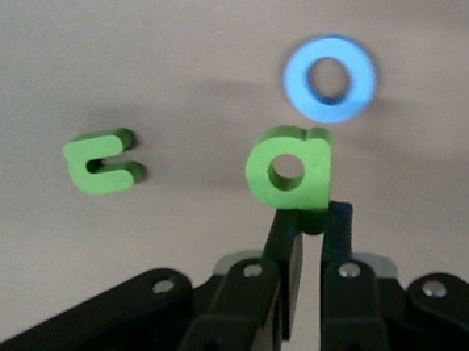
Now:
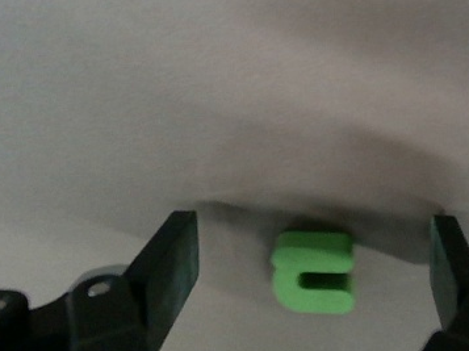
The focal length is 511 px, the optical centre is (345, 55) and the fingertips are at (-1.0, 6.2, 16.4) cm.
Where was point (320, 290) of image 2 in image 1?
[105, 173]
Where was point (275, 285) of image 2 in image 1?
[71, 174]
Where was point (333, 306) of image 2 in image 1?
[116, 185]
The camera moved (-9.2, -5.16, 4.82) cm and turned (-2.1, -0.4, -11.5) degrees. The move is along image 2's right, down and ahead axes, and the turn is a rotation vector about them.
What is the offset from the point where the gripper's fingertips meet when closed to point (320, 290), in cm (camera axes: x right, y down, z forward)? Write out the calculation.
Match in image 1: (105, 173)
Lens distortion: small
With the camera's turn undone = (105, 173) rotated by (2.1, 0.4, 11.5) degrees = (94, 104)
Disparity in x = 94 - 320 = -226 px
Pixels from centre = 94 - 345 = -251 px
Depth = (focal length · move right - pixels from centre · move ahead) / disparity = (511 · (-9.2) - (-251) · 4.82) / (-226) = (-4701.2 - (-1209.82)) / (-226) = -3491.38 / (-226) = 15.4 cm
Right of the camera = (x - centre x) · depth / focal length = (320 - 345) · 15.4 / 511 = -0.8 cm
Down from the camera = (y - centre y) · depth / focal length = (290 - 55) · 15.4 / 511 = 7.1 cm
From the fingertips = (right, down, depth) - fingertips = (-0.8, 7.1, 15.4) - (-1.0, 6.2, 16.4) = (0.2, 0.9, -1.0) cm
If I closed now, would that point be between the fingertips? yes
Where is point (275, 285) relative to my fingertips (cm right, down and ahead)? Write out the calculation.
Match in image 1: (71, 174)
Lens distortion: small
With the camera's turn undone = (71, 174) rotated by (2.1, 0.4, 11.5) degrees = (61, 98)
Disparity in x = 61 - 275 = -214 px
Pixels from centre = 61 - 345 = -284 px
Depth = (focal length · move right - pixels from centre · move ahead) / disparity = (511 · (-9.2) - (-284) · 4.82) / (-214) = (-4701.2 - (-1368.88)) / (-214) = -3332.32 / (-214) = 15.6 cm
Right of the camera = (x - centre x) · depth / focal length = (275 - 345) · 15.6 / 511 = -2.1 cm
Down from the camera = (y - centre y) · depth / focal length = (285 - 55) · 15.6 / 511 = 7.0 cm
From the fingertips = (right, down, depth) - fingertips = (-2.1, 7.0, 15.6) - (-1.0, 6.2, 16.4) = (-1.1, 0.8, -0.8) cm
If I closed now, would that point be between the fingertips? yes
